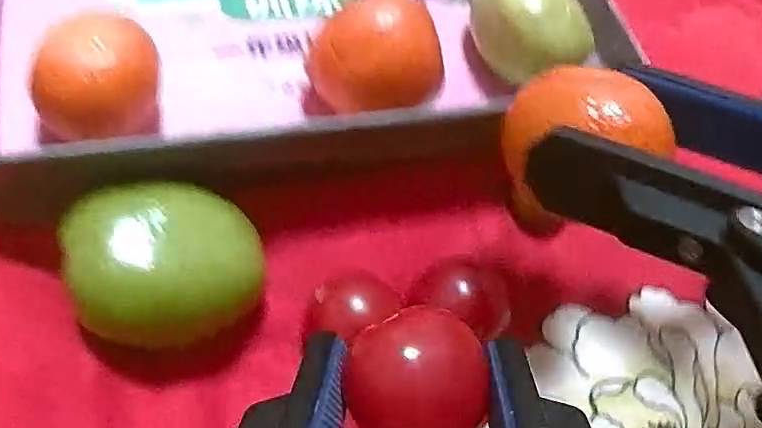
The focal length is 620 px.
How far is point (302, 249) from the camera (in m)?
0.177
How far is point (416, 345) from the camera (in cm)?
10.8
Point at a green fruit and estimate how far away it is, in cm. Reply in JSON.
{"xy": [159, 264], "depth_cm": 13.3}
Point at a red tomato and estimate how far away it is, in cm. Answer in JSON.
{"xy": [414, 372], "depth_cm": 10.6}
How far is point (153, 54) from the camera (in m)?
0.155
